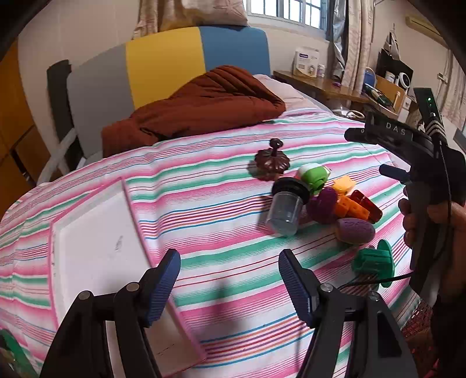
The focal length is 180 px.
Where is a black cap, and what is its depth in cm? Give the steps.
Location: (293, 185)
Endpoints: (273, 183), (310, 194)
Apparent size = sqrt((310 - 273)^2 + (194 - 183)^2) = 39 px
Real size: about 5.3 cm
Distance from the camera = focal length * real size / apparent size = 180 * 5.3 / 39 = 24.5 cm
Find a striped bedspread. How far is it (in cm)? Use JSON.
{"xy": [199, 200], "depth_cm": 27.2}
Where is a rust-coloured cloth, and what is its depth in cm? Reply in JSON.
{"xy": [224, 99], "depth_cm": 40.0}
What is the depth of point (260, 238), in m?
0.229
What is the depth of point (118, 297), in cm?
6.3
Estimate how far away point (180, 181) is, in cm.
29.9
